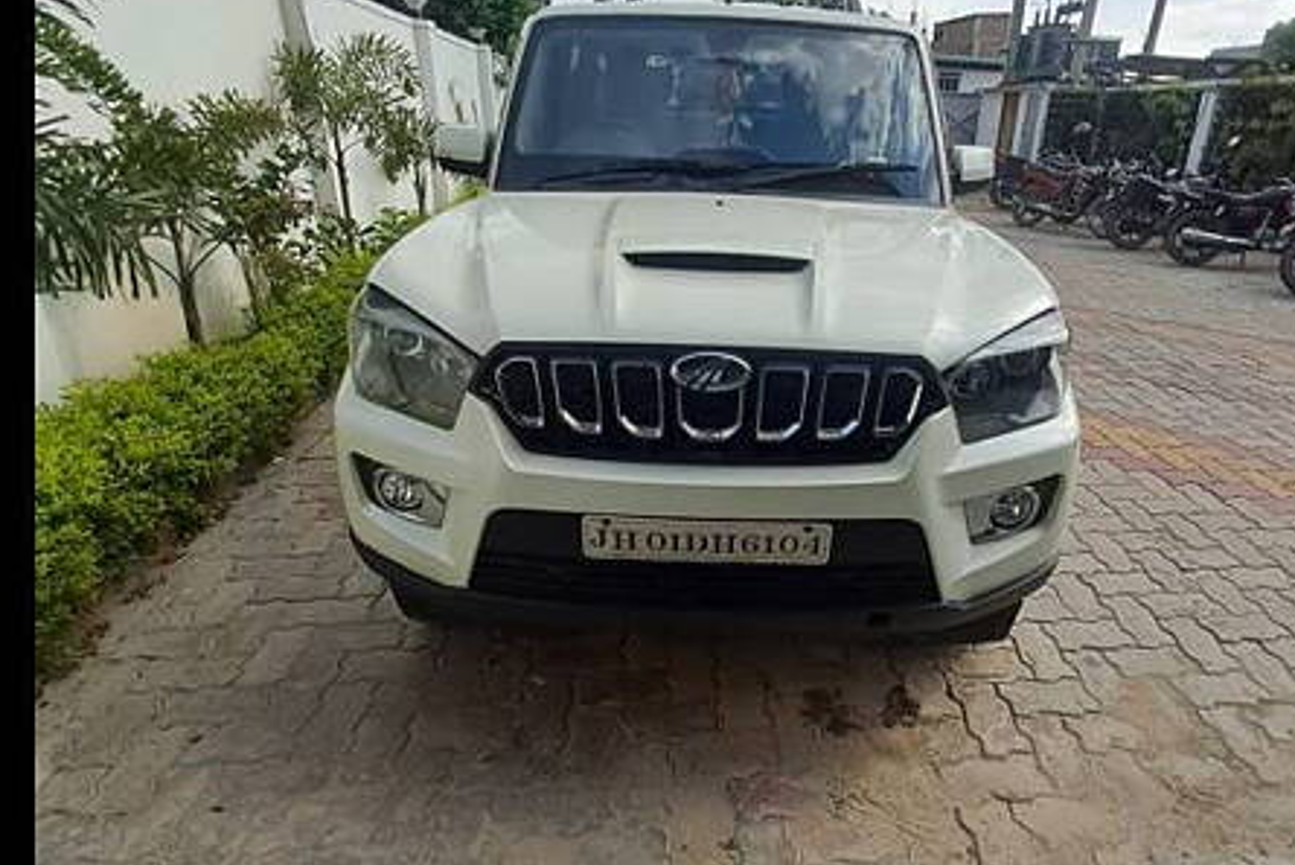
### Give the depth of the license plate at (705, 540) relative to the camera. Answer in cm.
202 cm.

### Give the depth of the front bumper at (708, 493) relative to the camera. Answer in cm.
198 cm.

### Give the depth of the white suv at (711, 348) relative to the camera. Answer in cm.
200 cm.

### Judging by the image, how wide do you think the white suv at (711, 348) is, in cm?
151 cm.

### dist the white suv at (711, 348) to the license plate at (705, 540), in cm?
39 cm.

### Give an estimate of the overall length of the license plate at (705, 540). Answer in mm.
504 mm.

